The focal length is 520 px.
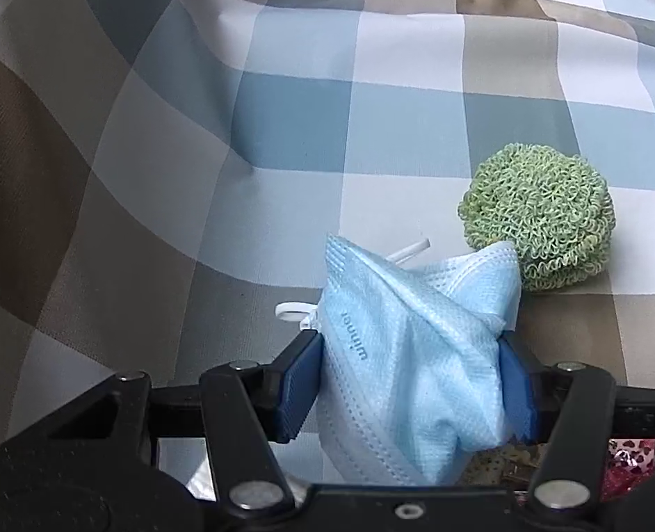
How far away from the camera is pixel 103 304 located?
162 millimetres

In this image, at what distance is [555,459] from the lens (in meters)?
0.067

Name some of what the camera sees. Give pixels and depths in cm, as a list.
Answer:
- checked cloth [407, 60]: 28.0 cm
- crumpled light blue face mask [414, 359]: 13.6 cm
- green knitted ball [539, 217]: 18.3 cm

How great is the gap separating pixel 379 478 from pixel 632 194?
20.5 cm

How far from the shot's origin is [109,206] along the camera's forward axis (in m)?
0.176

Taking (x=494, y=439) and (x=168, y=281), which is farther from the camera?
(x=168, y=281)

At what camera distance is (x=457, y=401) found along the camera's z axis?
5.03 inches

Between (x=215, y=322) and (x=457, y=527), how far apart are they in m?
0.164

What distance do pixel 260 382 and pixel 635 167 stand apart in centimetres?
23.8

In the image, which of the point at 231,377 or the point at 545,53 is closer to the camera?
the point at 231,377

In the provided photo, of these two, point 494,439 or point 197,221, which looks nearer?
point 494,439

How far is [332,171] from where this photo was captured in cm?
25.2

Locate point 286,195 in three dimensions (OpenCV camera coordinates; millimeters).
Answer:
(-20, -33, 246)

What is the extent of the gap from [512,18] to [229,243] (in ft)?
0.730

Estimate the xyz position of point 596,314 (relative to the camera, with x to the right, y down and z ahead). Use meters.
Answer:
(0.117, 0.023, 0.206)

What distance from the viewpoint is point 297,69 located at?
0.279 meters

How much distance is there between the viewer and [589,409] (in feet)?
0.264

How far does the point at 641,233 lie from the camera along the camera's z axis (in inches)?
8.82
